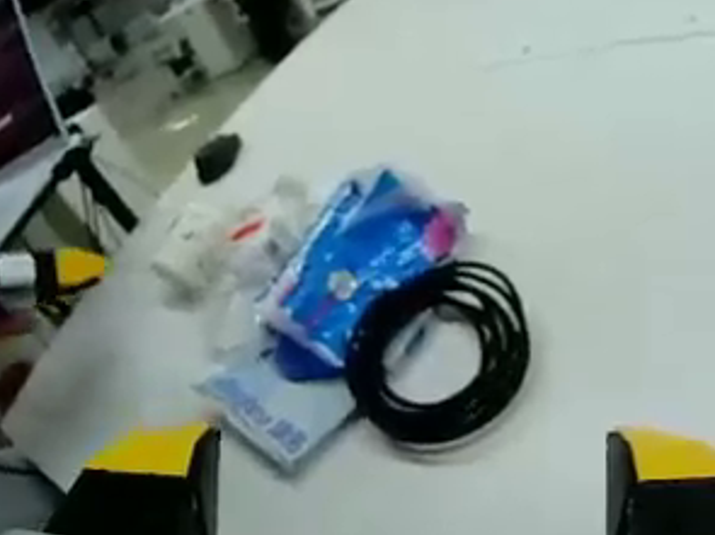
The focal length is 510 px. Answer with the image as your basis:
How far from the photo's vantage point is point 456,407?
0.270 m

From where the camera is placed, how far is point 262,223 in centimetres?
41.8

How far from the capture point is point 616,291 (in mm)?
278

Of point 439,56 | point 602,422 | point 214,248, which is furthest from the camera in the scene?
point 439,56

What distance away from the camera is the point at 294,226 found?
1.501 ft

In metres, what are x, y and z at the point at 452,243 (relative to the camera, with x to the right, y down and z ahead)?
(0.064, -0.016, 0.345)

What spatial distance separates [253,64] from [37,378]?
3854 millimetres

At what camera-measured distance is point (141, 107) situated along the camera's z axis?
4.525 m

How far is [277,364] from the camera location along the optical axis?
35.9 centimetres

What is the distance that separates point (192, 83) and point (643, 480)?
4900 millimetres

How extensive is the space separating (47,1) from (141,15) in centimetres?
116.1

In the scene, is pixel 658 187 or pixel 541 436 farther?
pixel 658 187

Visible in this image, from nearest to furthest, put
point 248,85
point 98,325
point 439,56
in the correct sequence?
1. point 98,325
2. point 439,56
3. point 248,85

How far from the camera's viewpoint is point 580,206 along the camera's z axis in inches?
13.28

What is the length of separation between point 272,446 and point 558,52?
487mm

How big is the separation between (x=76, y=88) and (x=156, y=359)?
5.337 meters

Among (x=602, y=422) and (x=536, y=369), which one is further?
(x=536, y=369)

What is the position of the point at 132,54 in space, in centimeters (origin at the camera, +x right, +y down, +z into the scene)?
(-239.6, -211.8, 462.1)

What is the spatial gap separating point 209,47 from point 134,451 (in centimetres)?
445.0

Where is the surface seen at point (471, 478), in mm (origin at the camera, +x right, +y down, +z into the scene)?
(56, 112, 247)

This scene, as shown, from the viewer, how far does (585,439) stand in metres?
0.231

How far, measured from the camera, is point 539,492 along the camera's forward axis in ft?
0.735

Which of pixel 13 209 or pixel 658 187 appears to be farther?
pixel 13 209
